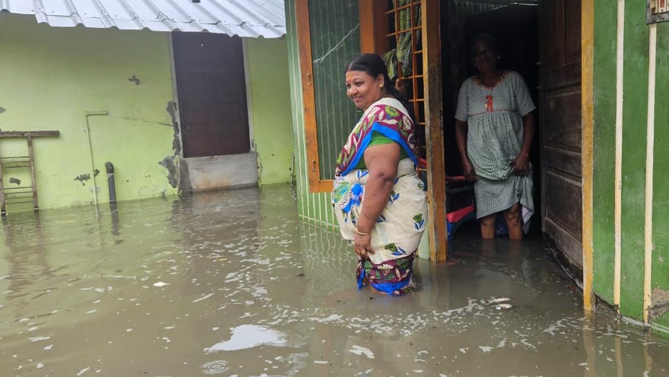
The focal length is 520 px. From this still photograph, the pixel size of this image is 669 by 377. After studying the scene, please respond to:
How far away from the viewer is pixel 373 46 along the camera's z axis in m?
4.05

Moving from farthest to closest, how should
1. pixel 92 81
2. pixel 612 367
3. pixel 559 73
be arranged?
pixel 92 81 > pixel 559 73 > pixel 612 367

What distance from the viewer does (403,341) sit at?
8.16 ft

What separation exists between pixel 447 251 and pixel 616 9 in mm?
1995

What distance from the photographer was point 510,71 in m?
3.95

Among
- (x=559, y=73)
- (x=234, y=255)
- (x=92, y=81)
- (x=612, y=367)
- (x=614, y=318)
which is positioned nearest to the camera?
(x=612, y=367)

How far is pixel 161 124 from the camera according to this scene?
8.17m

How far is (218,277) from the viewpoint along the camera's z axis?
3.71m

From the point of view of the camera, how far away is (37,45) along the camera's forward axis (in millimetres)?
7188

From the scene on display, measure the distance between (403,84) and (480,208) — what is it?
1194mm

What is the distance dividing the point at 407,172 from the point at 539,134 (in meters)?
1.78

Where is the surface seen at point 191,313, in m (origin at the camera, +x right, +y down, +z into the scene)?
(-0.84, 0.73, 3.02)

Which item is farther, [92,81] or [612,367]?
[92,81]

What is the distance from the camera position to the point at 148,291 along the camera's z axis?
346 cm

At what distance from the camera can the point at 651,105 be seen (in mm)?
2197

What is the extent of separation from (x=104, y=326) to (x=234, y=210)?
3630mm

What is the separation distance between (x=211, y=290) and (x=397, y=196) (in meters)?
1.41

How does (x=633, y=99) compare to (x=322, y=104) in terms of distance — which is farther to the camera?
(x=322, y=104)

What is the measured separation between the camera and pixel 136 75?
7.92m

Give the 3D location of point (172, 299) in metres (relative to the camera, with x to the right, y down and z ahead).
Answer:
(-1.03, 0.70, 3.28)

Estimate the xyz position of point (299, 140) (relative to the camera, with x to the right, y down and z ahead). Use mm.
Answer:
(-360, -488, 5266)

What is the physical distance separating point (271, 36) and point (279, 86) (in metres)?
1.56

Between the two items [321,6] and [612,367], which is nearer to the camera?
[612,367]
